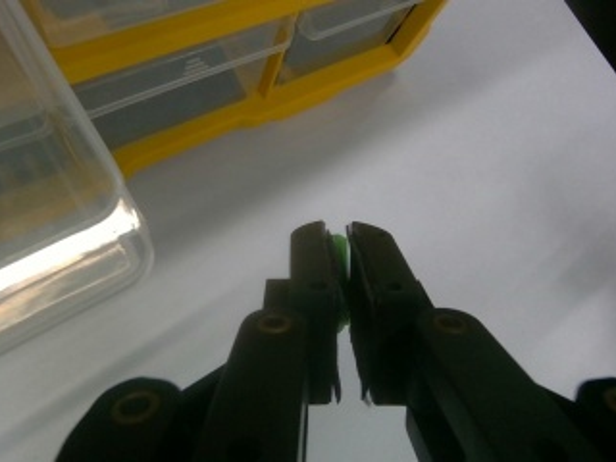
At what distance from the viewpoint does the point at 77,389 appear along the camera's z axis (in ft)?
0.752

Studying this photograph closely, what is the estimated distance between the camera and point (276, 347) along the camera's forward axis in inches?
2.66

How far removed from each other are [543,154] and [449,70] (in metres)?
0.117

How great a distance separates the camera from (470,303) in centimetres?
32.4

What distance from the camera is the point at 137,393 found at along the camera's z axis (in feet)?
0.200

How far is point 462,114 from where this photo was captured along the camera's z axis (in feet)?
1.211

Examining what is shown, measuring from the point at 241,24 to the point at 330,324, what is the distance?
16.0 cm

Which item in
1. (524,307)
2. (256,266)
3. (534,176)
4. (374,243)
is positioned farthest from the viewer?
(534,176)

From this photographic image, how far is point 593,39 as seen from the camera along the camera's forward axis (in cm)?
48.2

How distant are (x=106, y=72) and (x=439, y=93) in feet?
0.943

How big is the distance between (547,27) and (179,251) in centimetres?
43.2

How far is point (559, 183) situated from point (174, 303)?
34.8 cm

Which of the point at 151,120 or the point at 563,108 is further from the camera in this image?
the point at 563,108

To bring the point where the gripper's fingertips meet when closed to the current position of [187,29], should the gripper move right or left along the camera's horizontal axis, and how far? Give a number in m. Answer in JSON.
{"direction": "left", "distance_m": 0.058}

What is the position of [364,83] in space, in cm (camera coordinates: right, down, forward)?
(4.6, -12.1, 34.4)

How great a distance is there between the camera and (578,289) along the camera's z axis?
1.179ft

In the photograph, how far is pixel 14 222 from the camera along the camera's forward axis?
0.758 ft

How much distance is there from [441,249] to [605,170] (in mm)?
212

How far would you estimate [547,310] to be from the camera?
0.344 m

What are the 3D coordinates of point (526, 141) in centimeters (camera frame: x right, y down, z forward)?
(20.0, -8.2, 38.5)

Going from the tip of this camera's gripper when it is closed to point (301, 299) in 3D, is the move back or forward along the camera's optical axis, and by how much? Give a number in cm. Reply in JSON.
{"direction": "back", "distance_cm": 3.4}

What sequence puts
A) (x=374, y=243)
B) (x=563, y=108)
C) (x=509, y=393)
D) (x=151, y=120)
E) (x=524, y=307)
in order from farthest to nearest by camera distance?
(x=563, y=108) > (x=524, y=307) > (x=151, y=120) > (x=374, y=243) > (x=509, y=393)

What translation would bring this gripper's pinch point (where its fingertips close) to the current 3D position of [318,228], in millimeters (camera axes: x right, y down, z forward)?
(-4, -8, 0)

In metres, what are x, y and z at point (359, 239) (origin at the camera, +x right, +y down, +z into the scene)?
(0.012, 0.002, 0.102)

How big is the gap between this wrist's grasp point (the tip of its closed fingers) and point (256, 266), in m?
0.170

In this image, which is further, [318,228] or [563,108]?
[563,108]

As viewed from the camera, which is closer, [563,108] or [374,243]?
[374,243]
